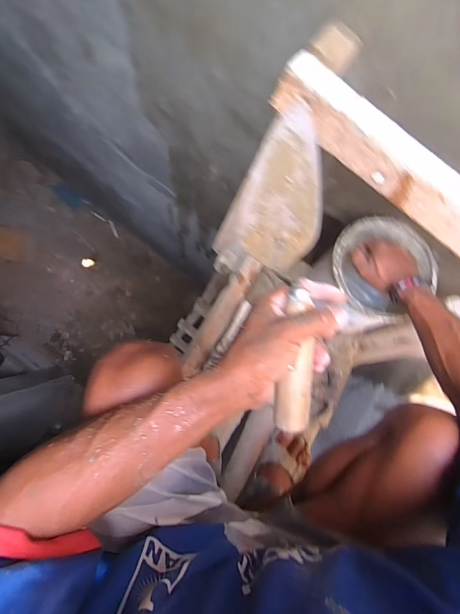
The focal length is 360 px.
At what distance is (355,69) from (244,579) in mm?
575

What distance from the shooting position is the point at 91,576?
30.1 centimetres

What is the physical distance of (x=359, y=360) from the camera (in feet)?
2.97

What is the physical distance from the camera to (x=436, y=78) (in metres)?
0.39

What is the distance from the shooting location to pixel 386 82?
43.7cm

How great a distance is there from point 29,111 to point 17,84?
183mm

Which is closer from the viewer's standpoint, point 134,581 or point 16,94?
point 134,581

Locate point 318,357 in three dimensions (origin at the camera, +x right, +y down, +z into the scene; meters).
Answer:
(0.081, 0.046, 0.326)

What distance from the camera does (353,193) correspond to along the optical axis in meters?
0.68

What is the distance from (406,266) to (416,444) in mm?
316

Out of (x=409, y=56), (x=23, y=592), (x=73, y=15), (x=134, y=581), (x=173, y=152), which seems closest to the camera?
(x=23, y=592)

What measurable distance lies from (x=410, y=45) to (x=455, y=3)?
5.6 centimetres

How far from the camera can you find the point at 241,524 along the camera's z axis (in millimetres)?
515

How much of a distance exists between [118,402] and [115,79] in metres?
0.93

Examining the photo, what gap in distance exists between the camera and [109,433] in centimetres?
28.8

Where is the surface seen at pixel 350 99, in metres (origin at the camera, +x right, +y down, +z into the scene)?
(0.135, -0.232, 0.402)

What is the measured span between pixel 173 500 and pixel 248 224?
297mm

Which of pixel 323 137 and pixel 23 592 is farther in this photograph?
pixel 323 137

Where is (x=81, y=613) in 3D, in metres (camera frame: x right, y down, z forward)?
(-0.108, 0.223, 0.262)

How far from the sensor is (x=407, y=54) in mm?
394

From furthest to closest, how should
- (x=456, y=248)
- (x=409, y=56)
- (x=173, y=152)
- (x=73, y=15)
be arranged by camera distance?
(x=173, y=152), (x=73, y=15), (x=456, y=248), (x=409, y=56)

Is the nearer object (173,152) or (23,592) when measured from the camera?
(23,592)

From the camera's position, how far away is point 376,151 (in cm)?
41.2
